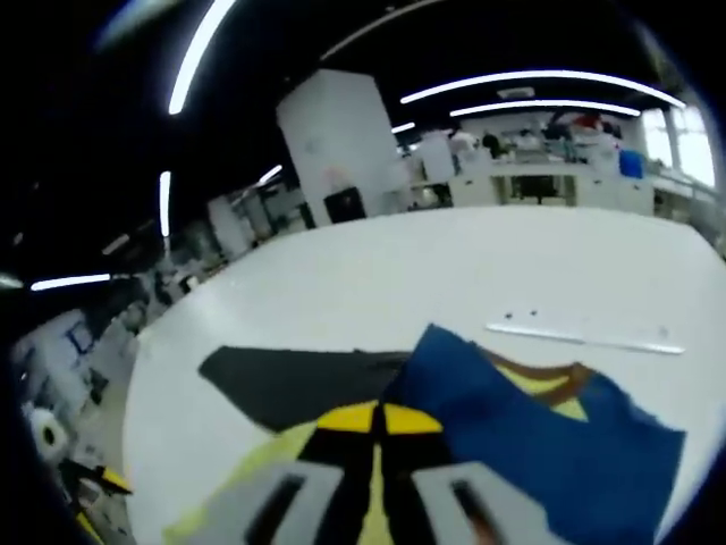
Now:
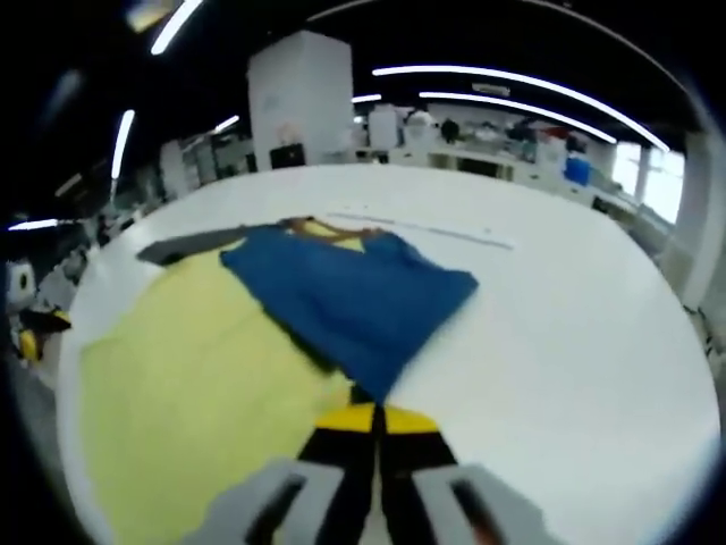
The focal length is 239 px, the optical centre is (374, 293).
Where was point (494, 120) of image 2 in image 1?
[528, 124]
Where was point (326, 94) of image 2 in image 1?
[365, 131]
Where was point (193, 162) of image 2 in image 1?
[244, 215]
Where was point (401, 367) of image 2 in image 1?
out of view
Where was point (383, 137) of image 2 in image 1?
[440, 169]
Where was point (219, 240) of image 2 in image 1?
[336, 383]
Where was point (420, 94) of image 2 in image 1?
[451, 113]
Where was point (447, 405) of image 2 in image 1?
out of view
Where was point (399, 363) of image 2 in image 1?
out of view
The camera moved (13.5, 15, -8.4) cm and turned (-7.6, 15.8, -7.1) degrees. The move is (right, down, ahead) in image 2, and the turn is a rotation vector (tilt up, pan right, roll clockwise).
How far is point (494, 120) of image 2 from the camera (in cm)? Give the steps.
In image 1: (528, 124)
Lens distortion: too large to triangulate
Depth ≈ 417.1 cm
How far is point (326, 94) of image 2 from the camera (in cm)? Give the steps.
In image 1: (365, 131)
Lens distortion: too large to triangulate
Depth ≈ 215.0 cm
